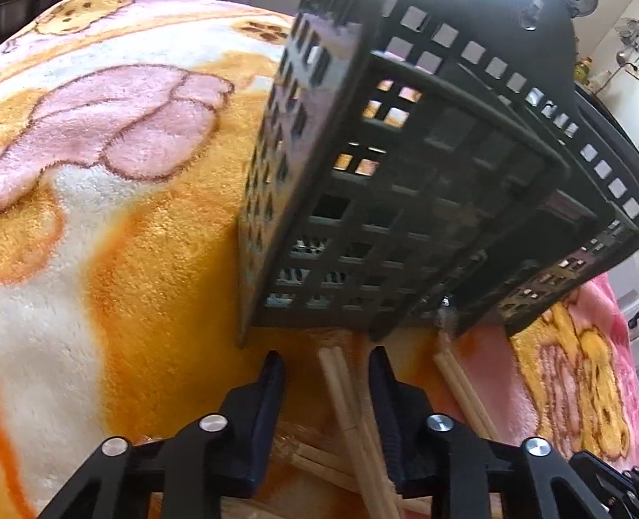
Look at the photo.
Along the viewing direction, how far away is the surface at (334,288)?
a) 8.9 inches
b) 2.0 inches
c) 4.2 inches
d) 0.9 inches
c
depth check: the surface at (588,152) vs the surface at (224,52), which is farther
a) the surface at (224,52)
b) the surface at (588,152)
a
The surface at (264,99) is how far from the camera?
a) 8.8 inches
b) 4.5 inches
a
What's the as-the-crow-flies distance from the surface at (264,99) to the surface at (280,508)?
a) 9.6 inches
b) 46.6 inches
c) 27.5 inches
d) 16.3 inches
a
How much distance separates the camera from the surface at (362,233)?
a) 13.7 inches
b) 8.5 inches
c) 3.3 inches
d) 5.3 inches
c
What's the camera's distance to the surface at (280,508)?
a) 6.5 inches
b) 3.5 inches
b
